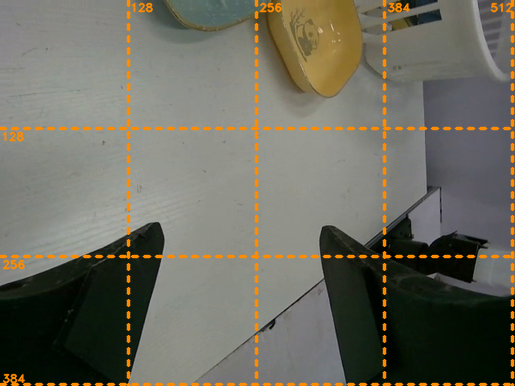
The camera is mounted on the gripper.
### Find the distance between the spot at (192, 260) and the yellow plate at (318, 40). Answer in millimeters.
312mm

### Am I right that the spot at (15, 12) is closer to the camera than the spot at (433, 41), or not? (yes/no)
yes

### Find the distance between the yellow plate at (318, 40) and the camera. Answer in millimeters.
401mm

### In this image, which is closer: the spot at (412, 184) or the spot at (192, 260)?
the spot at (192, 260)

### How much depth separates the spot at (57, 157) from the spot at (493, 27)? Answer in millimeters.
342mm

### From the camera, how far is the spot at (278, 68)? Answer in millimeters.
359mm

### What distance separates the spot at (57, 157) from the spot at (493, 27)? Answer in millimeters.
716mm

